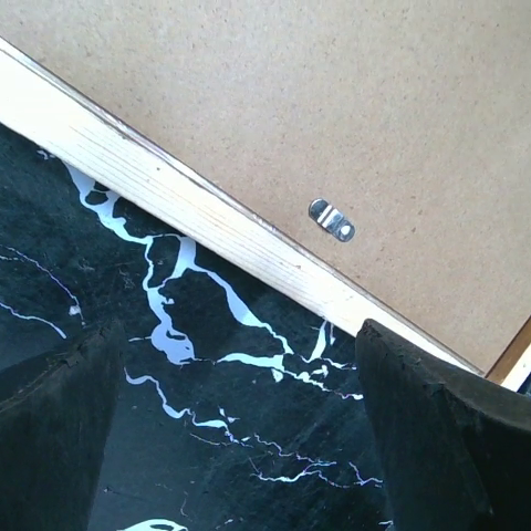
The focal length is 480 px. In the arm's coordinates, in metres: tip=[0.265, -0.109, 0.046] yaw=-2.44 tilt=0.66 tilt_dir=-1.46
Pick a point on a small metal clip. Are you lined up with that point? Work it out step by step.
Small metal clip: at (328, 216)
Going straight down, the gripper lands at: (207, 293)
Offset right in the image ≈ 0.042 m
Offset up in the image ≈ 0.028 m
Image right, in the arm's axes = (cos(yaw), sin(yaw)) = (cos(-2.44), sin(-2.44)) = (-0.764, -0.645)
Image up, in the arm's axes = (-sin(yaw), cos(yaw)) = (0.645, -0.764)
Move = offset right · image right + offset up · image up = 0.042 · (-0.764, -0.645) + 0.028 · (0.645, -0.764) = (-0.014, -0.048) m
New position = tip + move = (0.265, -0.109) + (-0.014, -0.048) = (0.251, -0.157) m
Distance to move = √((-0.014)² + (-0.048)²) = 0.050 m
Lined up (within 0.02 m)? 0.050 ≥ 0.02, so no
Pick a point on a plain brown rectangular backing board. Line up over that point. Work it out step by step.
Plain brown rectangular backing board: at (470, 118)
Going straight down, the gripper lands at: (207, 293)
Offset right in the image ≈ 0.103 m
Offset up in the image ≈ 0.061 m
Image right, in the arm's axes = (cos(yaw), sin(yaw)) = (cos(-2.44), sin(-2.44)) = (-0.764, -0.645)
Image up, in the arm's axes = (-sin(yaw), cos(yaw)) = (0.645, -0.764)
Move = offset right · image right + offset up · image up = 0.103 · (-0.764, -0.645) + 0.061 · (0.645, -0.764) = (-0.039, -0.113) m
New position = tip + move = (0.265, -0.109) + (-0.039, -0.113) = (0.226, -0.222) m
Distance to move = √((-0.039)² + (-0.113)²) = 0.120 m
Lined up before the move (within 0.02 m)? 0.120 ≥ 0.02, so no
